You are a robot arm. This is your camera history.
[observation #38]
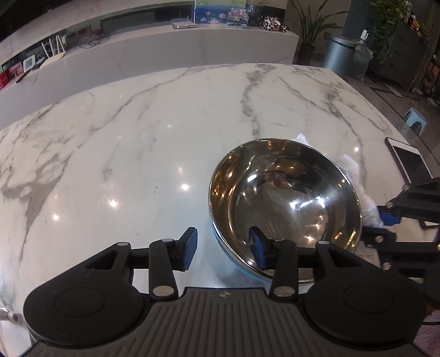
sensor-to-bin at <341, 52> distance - 124.3cm.
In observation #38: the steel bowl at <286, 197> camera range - 18.3cm.
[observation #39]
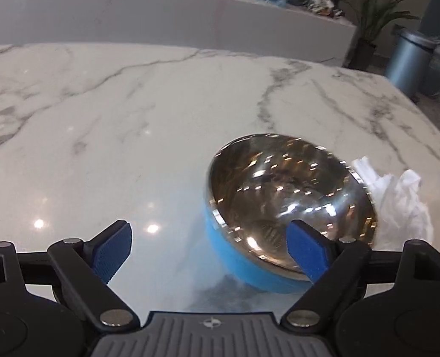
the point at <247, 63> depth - 53.6cm.
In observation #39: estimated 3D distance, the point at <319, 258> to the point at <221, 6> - 144.6cm.
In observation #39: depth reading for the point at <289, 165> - 26.2cm.
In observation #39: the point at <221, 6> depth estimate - 130.6cm.
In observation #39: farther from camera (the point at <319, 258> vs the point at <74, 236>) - The point at <74, 236>.
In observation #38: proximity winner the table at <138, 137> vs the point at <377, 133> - The table at <138, 137>.
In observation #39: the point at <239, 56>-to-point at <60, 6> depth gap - 57.3cm.
